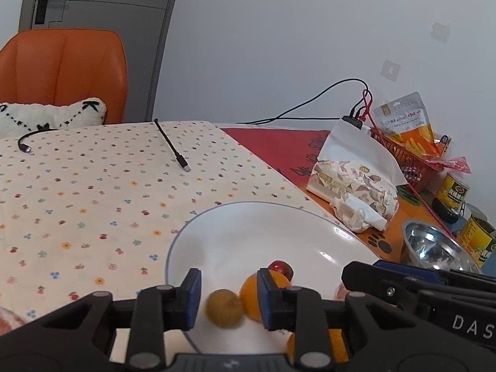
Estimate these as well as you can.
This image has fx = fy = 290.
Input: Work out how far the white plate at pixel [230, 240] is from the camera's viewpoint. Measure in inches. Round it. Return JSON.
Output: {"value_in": 10}
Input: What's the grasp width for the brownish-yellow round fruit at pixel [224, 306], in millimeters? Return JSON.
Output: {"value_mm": 27}
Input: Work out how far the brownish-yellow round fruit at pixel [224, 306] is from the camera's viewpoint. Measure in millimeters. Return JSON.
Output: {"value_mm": 190}
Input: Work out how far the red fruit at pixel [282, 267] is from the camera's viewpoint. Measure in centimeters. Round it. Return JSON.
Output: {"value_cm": 23}
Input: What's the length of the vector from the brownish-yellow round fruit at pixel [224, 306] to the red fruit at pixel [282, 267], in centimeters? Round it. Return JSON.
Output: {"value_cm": 6}
